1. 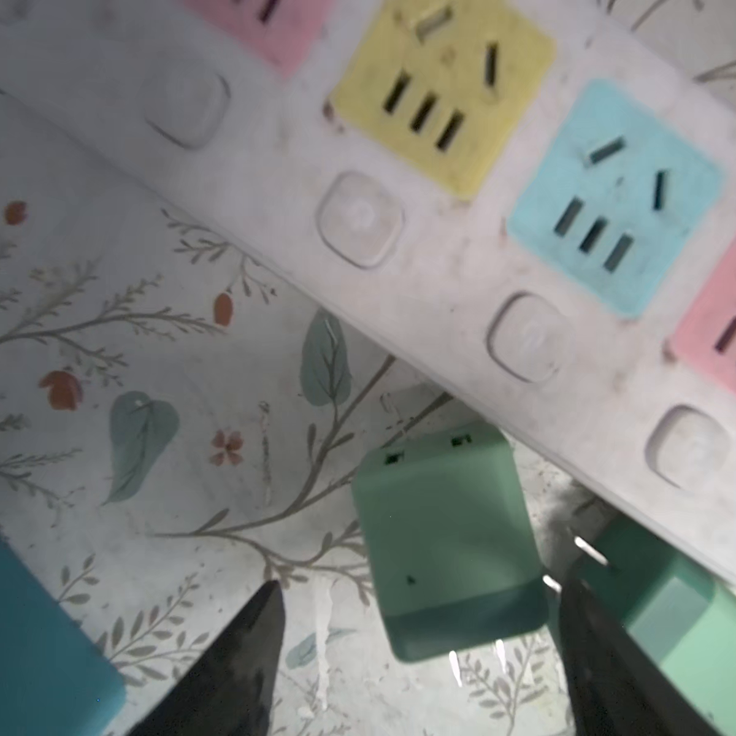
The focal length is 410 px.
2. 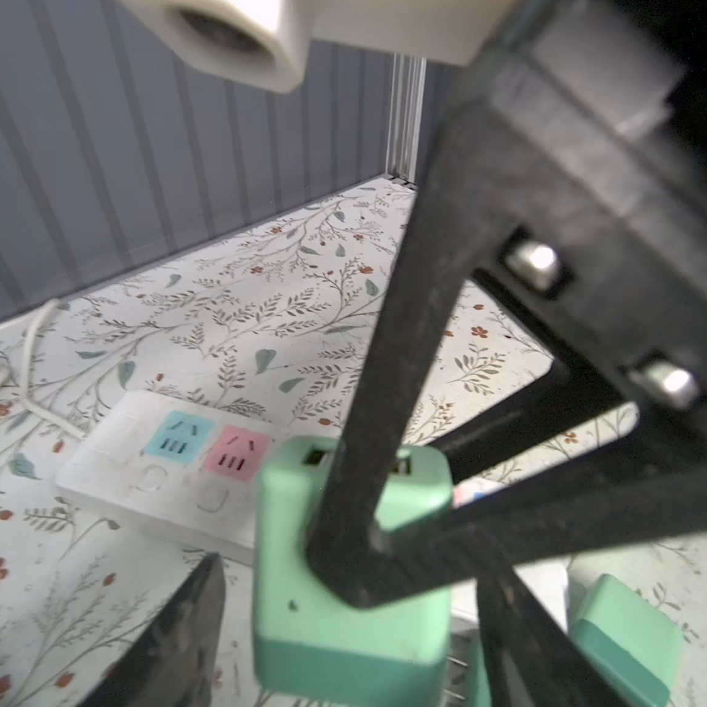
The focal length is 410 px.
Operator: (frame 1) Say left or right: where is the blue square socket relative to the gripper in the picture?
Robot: right
